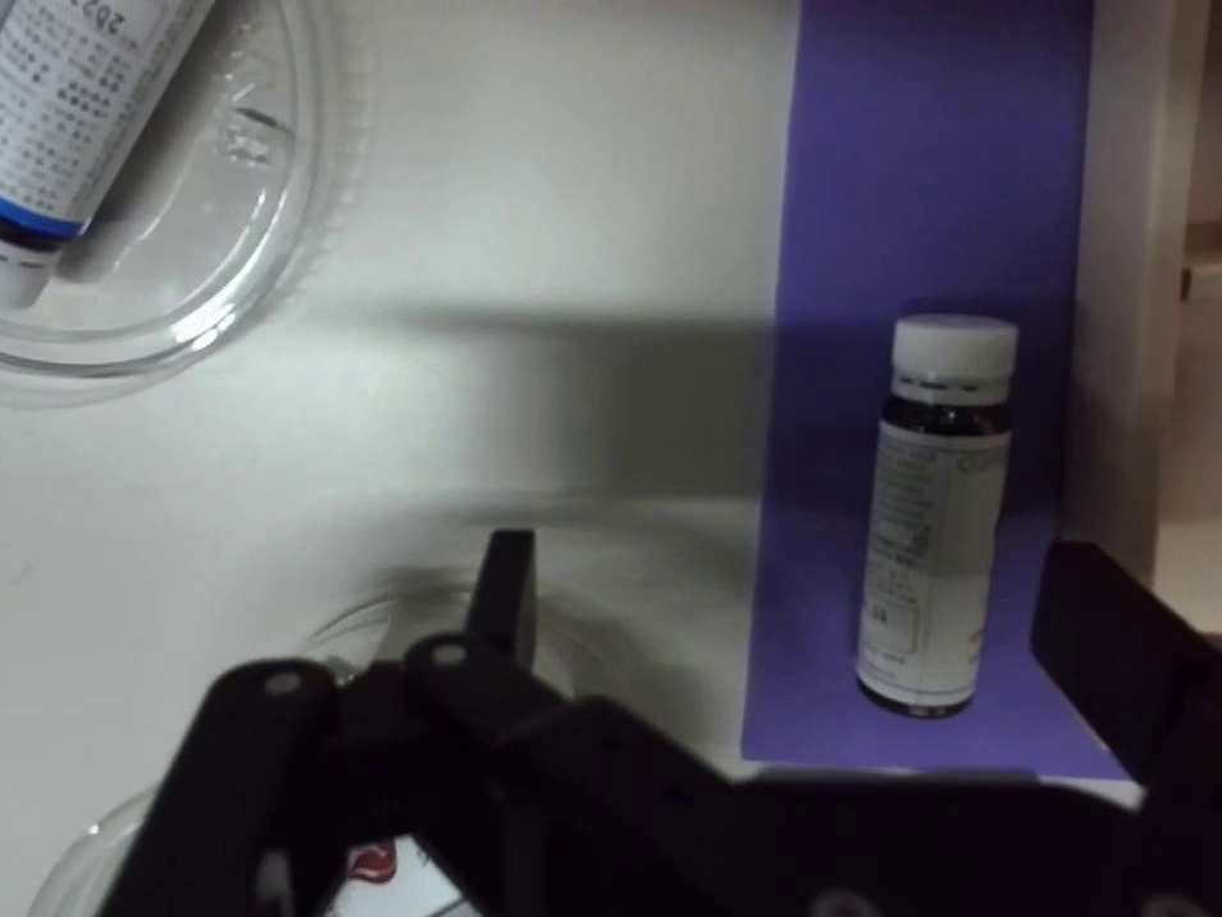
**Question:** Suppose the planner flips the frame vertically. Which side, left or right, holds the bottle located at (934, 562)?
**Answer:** right

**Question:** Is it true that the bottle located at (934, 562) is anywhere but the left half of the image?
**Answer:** yes

